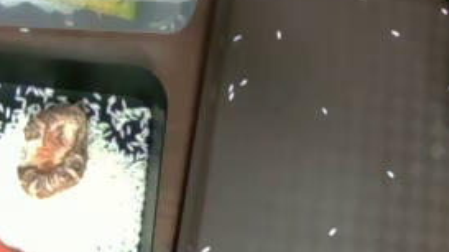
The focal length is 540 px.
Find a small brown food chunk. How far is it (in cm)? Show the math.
Pixel: (51, 168)
Edges: (52, 107), (52, 195)
Apparent size = 195 - 107 = 88 px
Actual size: about 5.7 cm
Distance = focal length * actual size / apparent size = 540 * 5.7 / 88 = 35.0 cm
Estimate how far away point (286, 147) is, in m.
0.399
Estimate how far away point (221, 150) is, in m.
0.388
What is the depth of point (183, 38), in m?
0.405
